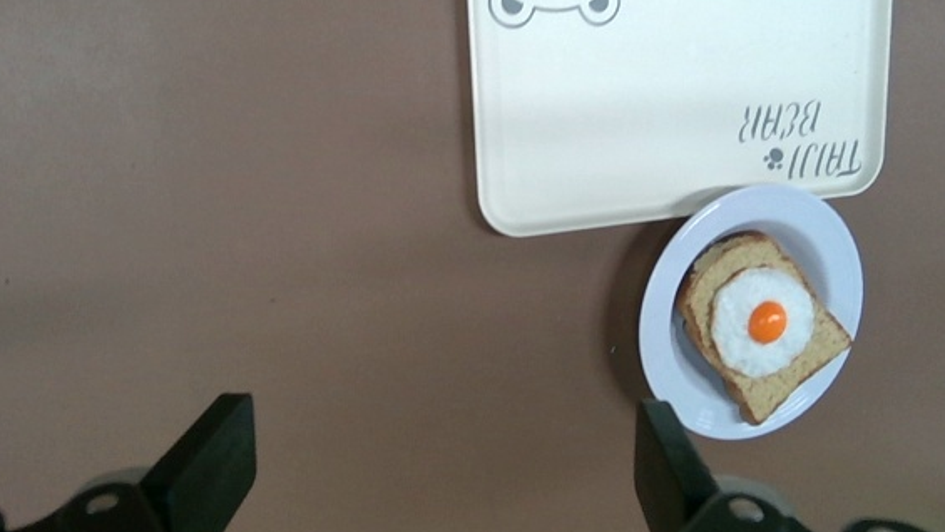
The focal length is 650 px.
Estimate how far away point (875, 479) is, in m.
0.65
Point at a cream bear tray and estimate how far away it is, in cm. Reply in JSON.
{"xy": [683, 0], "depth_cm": 51.2}
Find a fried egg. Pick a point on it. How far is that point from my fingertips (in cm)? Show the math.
Where the fingertips would meet: pixel (446, 434), depth ≈ 16.4 cm
Fried egg: pixel (766, 323), depth ≈ 52.3 cm
Forward = object depth − fingertip depth = 52.3 − 16.4 = 35.9 cm
Right of the fingertips ≈ 23.7 cm
Down from the fingertips ≈ 4.6 cm
Distance = √(forward² + right² + down²) = √(35.9² + 23.7² + 4.6²) = 43.3 cm
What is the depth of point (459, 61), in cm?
47.0
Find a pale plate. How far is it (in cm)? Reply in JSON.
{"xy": [832, 258], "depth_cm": 55.8}
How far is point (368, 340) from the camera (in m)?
0.48
